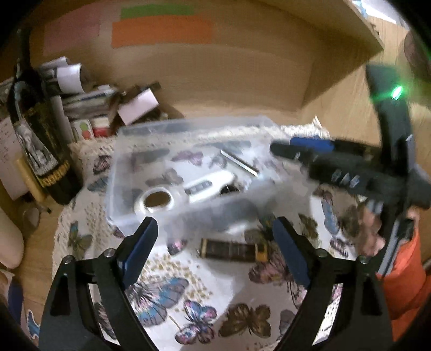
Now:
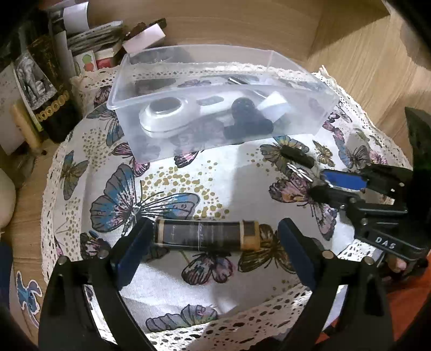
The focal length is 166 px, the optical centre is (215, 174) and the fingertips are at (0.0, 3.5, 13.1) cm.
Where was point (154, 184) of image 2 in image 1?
[151, 269]
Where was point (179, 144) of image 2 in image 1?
[171, 233]
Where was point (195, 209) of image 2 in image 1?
[185, 291]
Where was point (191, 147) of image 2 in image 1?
[182, 235]
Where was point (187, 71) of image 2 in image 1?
[180, 140]
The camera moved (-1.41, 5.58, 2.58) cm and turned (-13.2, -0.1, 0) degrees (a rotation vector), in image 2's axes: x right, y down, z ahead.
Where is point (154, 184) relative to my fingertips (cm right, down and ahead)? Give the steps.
Same point in image 1: (151, 269)
Lens distortion: too large to triangulate
Depth by eye: about 14.0 cm
Right of the camera: about -5.5 cm
Down from the camera: about 0.9 cm
From the fingertips = (right, down, depth) - fingertips = (-5.5, 0.9, 14.0) - (0.0, 3.5, 13.1) = (-5.5, -2.6, 0.9) cm
Is that point where the fingertips would close? no
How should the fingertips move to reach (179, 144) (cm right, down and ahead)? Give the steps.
Same point in image 1: (171, 233)
Lens distortion: too large to triangulate
Depth by eye: about 14.9 cm
Right of the camera: about -3.4 cm
Down from the camera: about -2.7 cm
From the fingertips = (right, down, depth) - fingertips = (-3.4, -2.7, 14.9) - (0.0, 3.5, 13.1) = (-3.4, -6.2, 1.8) cm
Is that point where the fingertips would close? no
